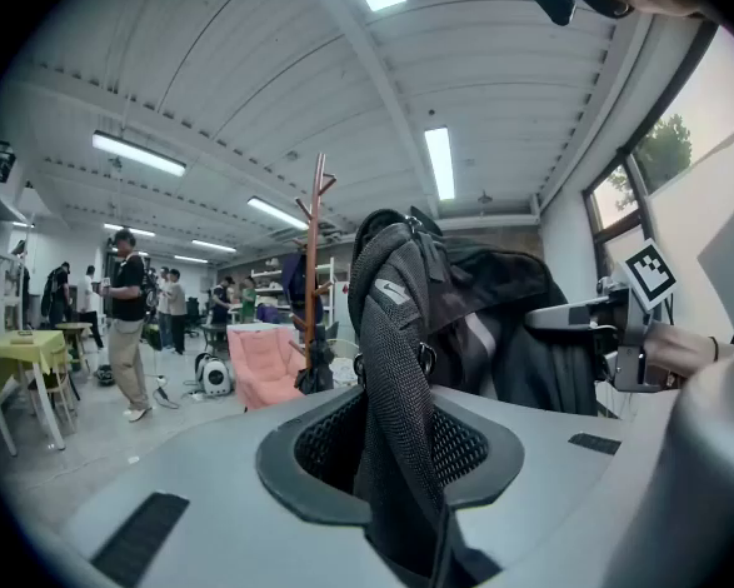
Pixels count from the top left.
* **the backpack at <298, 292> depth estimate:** 0.66m
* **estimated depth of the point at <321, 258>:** 4.83m
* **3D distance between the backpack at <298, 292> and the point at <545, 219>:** 3.77m
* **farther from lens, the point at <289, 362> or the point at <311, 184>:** the point at <311, 184>
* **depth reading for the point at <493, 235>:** 2.94m
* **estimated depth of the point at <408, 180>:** 2.58m
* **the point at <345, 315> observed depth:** 3.59m
